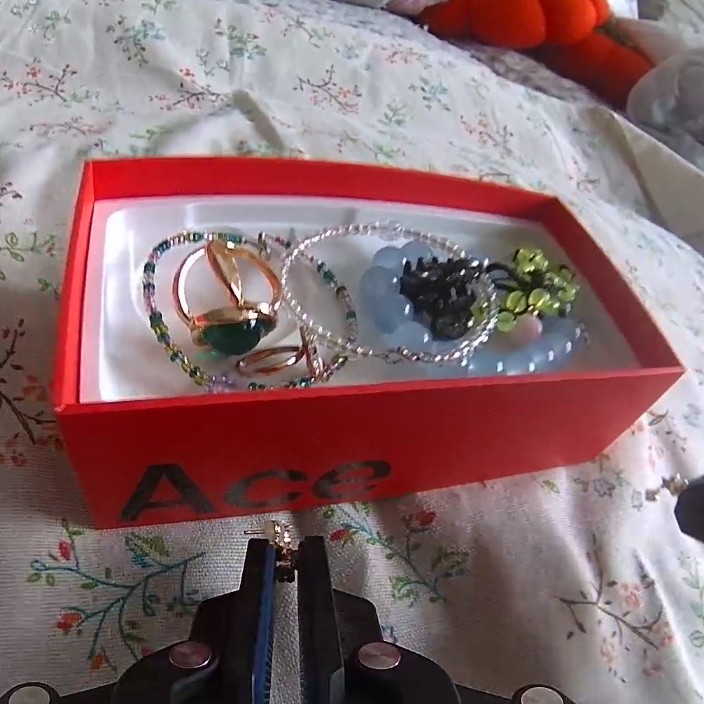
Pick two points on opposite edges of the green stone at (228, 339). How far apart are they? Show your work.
Real size ≈ 1.6 cm
Endpoints: (204, 343), (267, 334)
Apparent size = √((267 - 204)² + (343 - 334)²) = 64 px
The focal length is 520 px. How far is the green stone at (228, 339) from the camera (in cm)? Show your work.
Distance = focal length × real size / apparent size = 520 × 1.6 / 64 = 13.0 cm
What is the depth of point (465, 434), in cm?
12.9
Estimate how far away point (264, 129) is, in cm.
27.1
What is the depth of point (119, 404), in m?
0.091
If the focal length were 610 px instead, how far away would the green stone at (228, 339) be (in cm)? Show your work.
Distance = focal length × real size / apparent size = 610 × 1.6 / 64 = 15.2 cm
